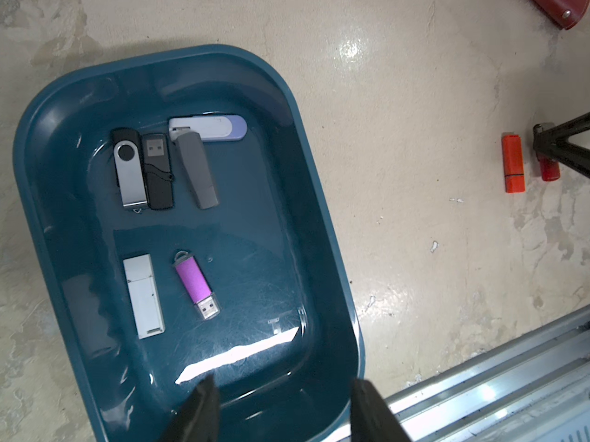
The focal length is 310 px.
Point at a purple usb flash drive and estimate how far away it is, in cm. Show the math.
Position in the image: (185, 263)
Opposite edges: (178, 251), (213, 316)
Span in the image = √((213 - 178)² + (316 - 251)²) = 74 px
Actual span ≈ 5.4 cm
Distance = focal length × actual span / span in the image = 310 × 5.4 / 74 = 22.6 cm
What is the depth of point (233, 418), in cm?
23.6
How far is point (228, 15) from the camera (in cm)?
25.9
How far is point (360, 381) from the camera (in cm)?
9.8
